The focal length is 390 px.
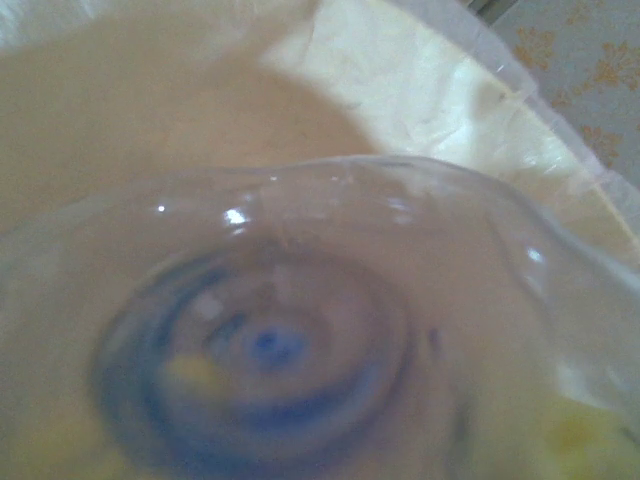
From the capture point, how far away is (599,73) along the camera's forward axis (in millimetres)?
440

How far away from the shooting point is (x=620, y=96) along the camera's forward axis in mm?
437

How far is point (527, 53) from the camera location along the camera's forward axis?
18.95 inches

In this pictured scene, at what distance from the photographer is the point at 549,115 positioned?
0.477m

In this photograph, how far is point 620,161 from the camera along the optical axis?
1.538ft

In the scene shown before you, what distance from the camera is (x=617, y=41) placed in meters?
0.415

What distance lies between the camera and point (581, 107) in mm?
469
